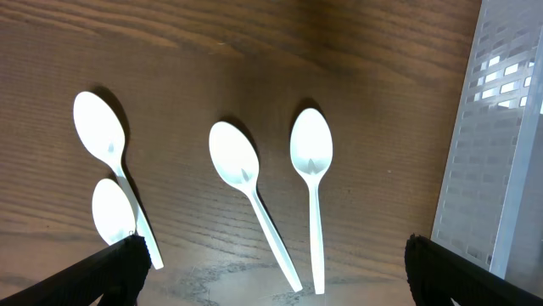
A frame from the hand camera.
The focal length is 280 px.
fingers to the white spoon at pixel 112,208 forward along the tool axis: 12.3 centimetres
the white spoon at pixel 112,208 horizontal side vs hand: Left
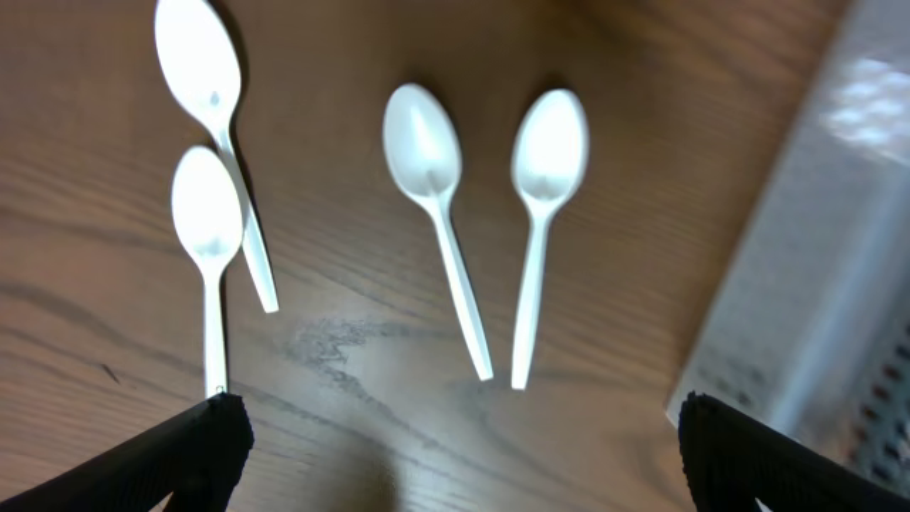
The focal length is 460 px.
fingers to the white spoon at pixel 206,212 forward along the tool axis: 15.6 centimetres
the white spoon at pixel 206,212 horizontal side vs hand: Left
